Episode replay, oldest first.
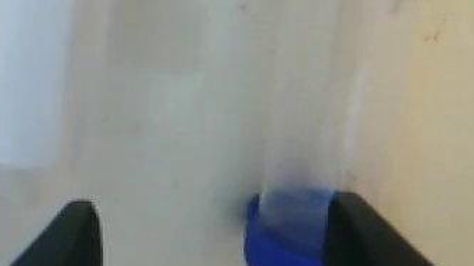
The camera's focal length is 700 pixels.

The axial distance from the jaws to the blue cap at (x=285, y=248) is 1.2 in.
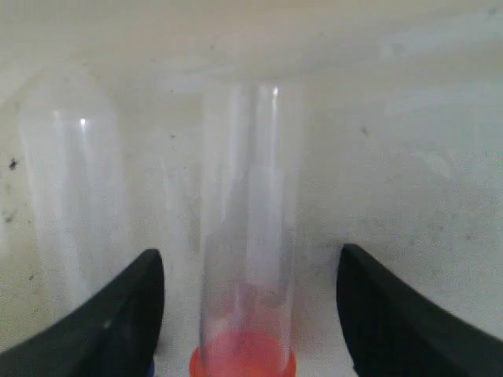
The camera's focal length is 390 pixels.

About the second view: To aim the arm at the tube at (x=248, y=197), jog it 0.0 in to the left and 0.9 in up.
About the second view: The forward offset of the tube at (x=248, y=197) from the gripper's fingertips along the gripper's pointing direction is 0.4 in.
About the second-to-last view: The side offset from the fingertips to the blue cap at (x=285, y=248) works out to 0.7 in to the right.
